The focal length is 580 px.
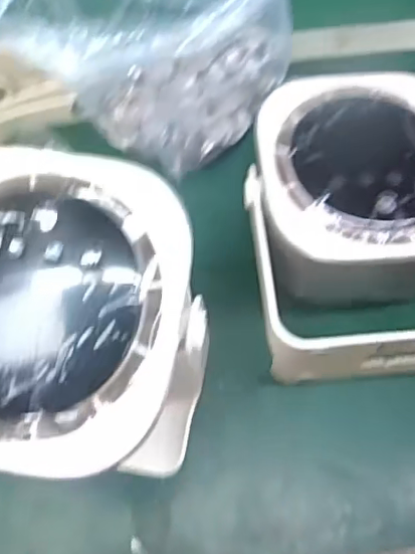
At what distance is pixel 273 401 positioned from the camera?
407 millimetres

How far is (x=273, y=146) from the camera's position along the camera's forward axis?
37.1 cm

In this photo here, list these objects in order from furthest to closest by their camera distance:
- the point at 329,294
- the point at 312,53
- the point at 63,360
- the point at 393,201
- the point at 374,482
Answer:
the point at 312,53
the point at 329,294
the point at 374,482
the point at 393,201
the point at 63,360

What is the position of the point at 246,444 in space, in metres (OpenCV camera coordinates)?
(0.025, 0.103, 0.397)

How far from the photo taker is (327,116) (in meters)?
0.37

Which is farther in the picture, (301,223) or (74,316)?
(301,223)

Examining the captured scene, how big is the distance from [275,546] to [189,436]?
79 millimetres

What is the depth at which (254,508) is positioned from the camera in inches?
15.17

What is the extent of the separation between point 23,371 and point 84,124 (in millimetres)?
266

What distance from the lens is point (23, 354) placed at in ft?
0.88

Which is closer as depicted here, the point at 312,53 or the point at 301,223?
the point at 301,223

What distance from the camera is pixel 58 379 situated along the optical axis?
0.27 metres

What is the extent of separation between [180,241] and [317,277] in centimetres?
18.1

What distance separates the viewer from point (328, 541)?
37.5cm

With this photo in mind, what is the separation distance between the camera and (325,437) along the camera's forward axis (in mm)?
397

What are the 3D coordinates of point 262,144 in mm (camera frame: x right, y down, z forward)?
(36, -88, 371)

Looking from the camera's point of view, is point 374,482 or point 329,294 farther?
point 329,294

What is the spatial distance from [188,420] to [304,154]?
7.26 inches

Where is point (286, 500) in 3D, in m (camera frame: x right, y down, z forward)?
(0.049, 0.132, 0.385)

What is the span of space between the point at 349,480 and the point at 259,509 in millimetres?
58

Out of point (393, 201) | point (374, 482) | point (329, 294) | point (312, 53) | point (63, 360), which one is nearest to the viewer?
point (63, 360)

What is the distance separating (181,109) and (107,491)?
0.928 ft

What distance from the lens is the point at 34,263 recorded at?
0.902ft
